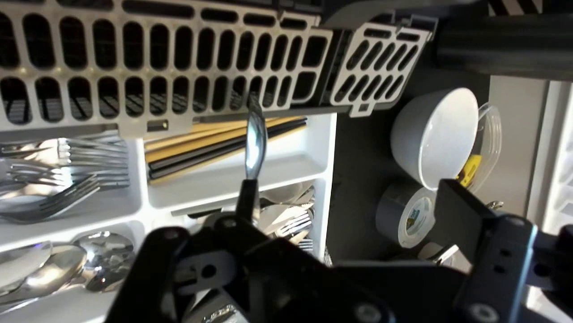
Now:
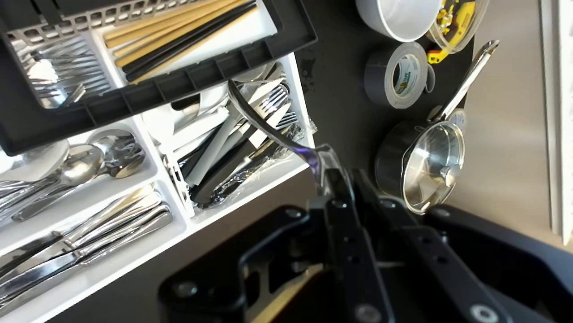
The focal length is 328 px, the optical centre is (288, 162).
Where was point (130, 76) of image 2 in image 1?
[154, 173]
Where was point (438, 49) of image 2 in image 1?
hidden
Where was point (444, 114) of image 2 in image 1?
[440, 259]
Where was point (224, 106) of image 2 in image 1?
hidden
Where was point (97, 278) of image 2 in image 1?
out of view
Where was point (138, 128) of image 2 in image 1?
hidden
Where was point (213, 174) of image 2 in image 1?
[208, 300]
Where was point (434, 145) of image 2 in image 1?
hidden
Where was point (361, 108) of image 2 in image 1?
[367, 236]
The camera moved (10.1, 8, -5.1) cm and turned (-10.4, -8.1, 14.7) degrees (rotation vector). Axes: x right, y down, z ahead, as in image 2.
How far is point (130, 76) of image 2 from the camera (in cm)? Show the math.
Same point in image 1: (154, 173)
Lens distortion: small
Corrected for the turn = (154, 173) rotated by (10.4, 8.1, -14.7) degrees = (204, 141)
Disparity in x = 204 - 130 = 74 px
Pixels from centre = 204 - 288 = -84 px
Depth = (focal length · move right - pixels from centre · move ahead) / disparity = (328 · 10.1 - (-84) · (-5.1)) / 74 = (3312.8 - 428.4) / 74 = 2884.4 / 74 = 39.0 cm
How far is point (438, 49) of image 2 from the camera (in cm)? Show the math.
Same point in image 1: hidden, so can't triangulate
Estimated depth ≈ 68.4 cm
